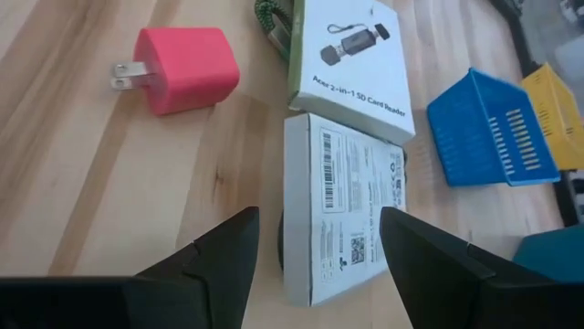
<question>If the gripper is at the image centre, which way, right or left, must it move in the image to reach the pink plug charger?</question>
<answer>Left</answer>
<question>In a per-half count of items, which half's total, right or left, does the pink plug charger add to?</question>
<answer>Left</answer>
